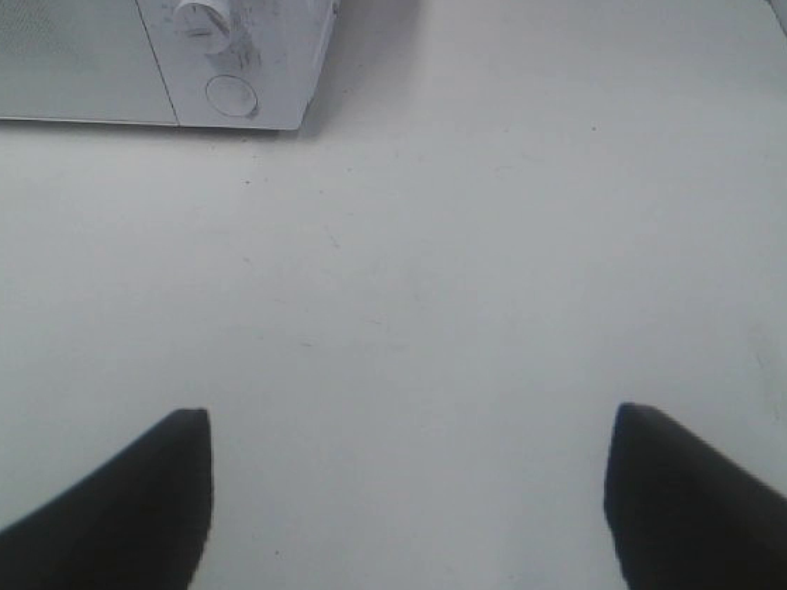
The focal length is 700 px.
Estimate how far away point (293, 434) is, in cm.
38.7
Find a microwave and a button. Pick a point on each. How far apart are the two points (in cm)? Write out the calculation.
Microwave: pixel (154, 44), depth ~ 47.9 cm
Button: pixel (230, 93), depth ~ 50.5 cm
Gap across the image ~ 5.2 cm
Depth gap = 50.5 - 47.9 = 2.6 cm
Distance = sqrt(gap across the image**2 + depth gap**2) = sqrt(5.2**2 + 2.6**2) = 5.8 cm
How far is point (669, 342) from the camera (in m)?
0.422
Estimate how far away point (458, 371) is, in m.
0.411
